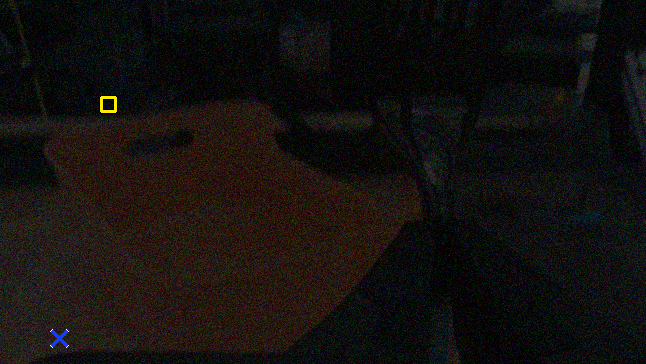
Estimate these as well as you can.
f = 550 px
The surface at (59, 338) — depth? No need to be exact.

I'd say 30 cm.

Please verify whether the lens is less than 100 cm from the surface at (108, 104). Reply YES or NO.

NO.

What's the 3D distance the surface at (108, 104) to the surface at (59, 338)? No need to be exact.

About 333 cm, straight-line.

